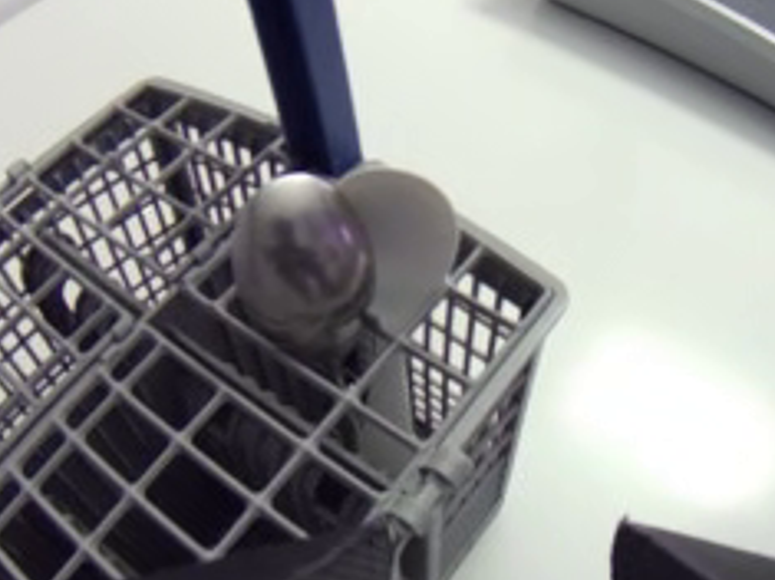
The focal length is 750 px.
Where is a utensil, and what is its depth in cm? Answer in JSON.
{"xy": [301, 238], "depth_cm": 13.3}
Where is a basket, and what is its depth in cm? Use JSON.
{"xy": [51, 436], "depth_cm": 13.6}
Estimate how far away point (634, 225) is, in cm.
34.2
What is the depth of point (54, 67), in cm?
39.0
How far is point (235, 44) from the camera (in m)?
0.405
